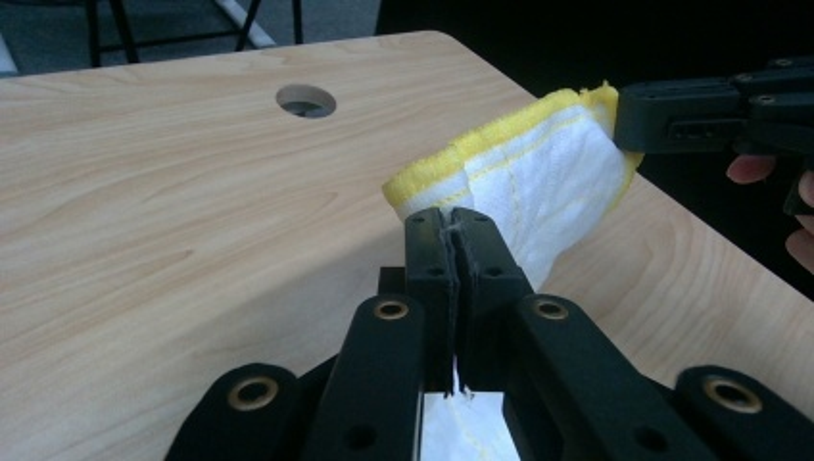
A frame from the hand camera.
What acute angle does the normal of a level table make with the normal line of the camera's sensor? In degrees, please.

44 degrees.

